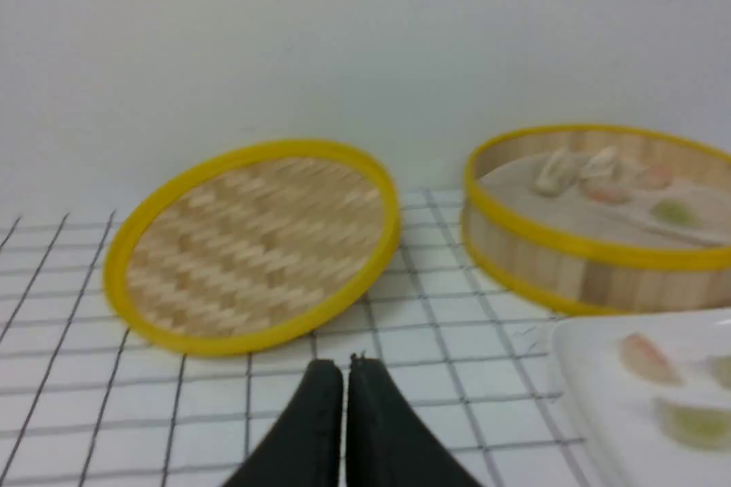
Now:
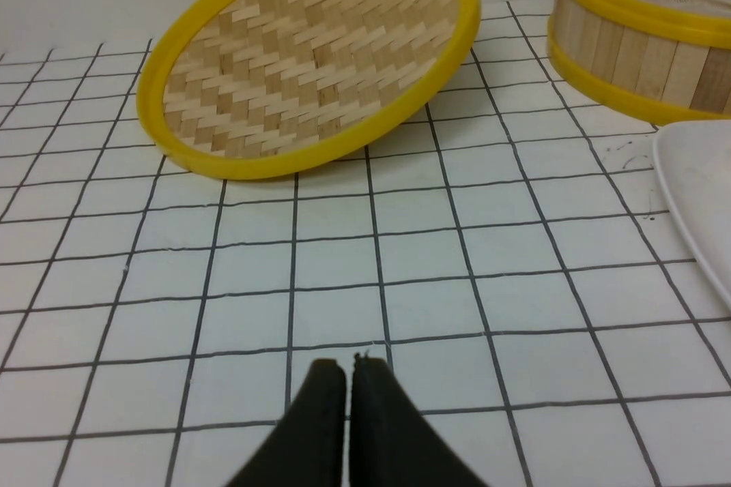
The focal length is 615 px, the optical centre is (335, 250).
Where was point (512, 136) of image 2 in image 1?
[435, 319]
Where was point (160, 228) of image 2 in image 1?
[124, 401]
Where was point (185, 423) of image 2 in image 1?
out of view
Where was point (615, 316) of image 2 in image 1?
out of view
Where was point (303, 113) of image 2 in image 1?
[254, 294]
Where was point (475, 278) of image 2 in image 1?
hidden
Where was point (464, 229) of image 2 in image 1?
hidden
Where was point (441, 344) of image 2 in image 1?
out of view
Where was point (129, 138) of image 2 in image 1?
[94, 310]
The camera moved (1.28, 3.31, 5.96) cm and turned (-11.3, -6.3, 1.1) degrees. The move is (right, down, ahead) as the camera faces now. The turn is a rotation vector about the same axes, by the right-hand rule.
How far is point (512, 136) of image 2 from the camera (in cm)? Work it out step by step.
In image 1: (435, 319)
Lens distortion: small
Without the rotation = (435, 319) rotated by (11.3, 6.3, -1.1) degrees = (506, 195)
Parallax in y = 195 - 136 = 59 px
Pixels from centre = 195 - 250 = -55 px
Depth = (focal length × move down - pixels from centre × move ahead) / parallax = (615 × 3.31 - (-55) × 5.96) / 59 = (2035.65 - (-327.8)) / 59 = 2363.45 / 59 = 40.1 cm
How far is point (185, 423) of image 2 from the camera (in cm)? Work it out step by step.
In image 1: out of view, so can't triangulate
Depth ≈ 26.5 cm
